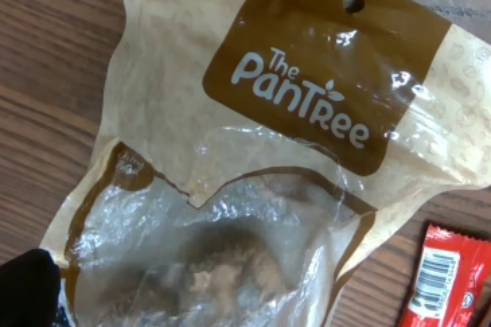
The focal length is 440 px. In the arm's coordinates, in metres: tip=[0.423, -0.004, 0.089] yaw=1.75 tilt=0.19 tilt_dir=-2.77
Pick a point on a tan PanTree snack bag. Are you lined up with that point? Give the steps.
Tan PanTree snack bag: at (311, 106)
Where the gripper would land: (285, 165)
Error right in the image: about 0.009 m
Error up in the image: about 0.022 m
Image right, in the arm's axes = (cos(yaw), sin(yaw)) = (cos(1.75), sin(1.75)) = (-0.178, 0.984)
Image up, in the arm's axes = (-sin(yaw), cos(yaw)) = (-0.984, -0.178)
Move = error right * image right + error up * image up = 0.009 * (-0.178, 0.984) + 0.022 * (-0.984, -0.178) = (-0.023, 0.005) m
New position = tip + move = (0.423, -0.004) + (-0.023, 0.005) = (0.400, 0.001) m
Length of the move = sqrt((-0.023)^2 + 0.005^2) = 0.024 m
Lined up (within 0.02 m)? 0.024 >= 0.02, so no
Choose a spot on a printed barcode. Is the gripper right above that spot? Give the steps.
Printed barcode: at (436, 273)
Where the gripper would land: (285, 165)
Error right in the image: about 0.066 m
Error up in the image: about -0.056 m
Image right, in the arm's axes = (cos(yaw), sin(yaw)) = (cos(1.75), sin(1.75)) = (-0.178, 0.984)
Image up, in the arm's axes = (-sin(yaw), cos(yaw)) = (-0.984, -0.178)
Move = error right * image right + error up * image up = 0.066 * (-0.178, 0.984) + (-0.056) * (-0.984, -0.178) = (0.043, 0.075) m
New position = tip + move = (0.423, -0.004) + (0.043, 0.075) = (0.466, 0.071) m
Length of the move = sqrt(0.043^2 + 0.075^2) = 0.086 m
Lined up (within 0.02 m)? 0.086 >= 0.02, so no
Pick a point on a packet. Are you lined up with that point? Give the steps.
Packet: at (460, 259)
Where the gripper would land: (285, 165)
Error right in the image: about 0.076 m
Error up in the image: about -0.048 m
Image right, in the arm's axes = (cos(yaw), sin(yaw)) = (cos(1.75), sin(1.75)) = (-0.178, 0.984)
Image up, in the arm's axes = (-sin(yaw), cos(yaw)) = (-0.984, -0.178)
Move = error right * image right + error up * image up = 0.076 * (-0.178, 0.984) + (-0.048) * (-0.984, -0.178) = (0.034, 0.083) m
New position = tip + move = (0.423, -0.004) + (0.034, 0.083) = (0.457, 0.079) m
Length of the move = sqrt(0.034^2 + 0.083^2) = 0.090 m
Lined up (within 0.02 m)? 0.090 >= 0.02, so no
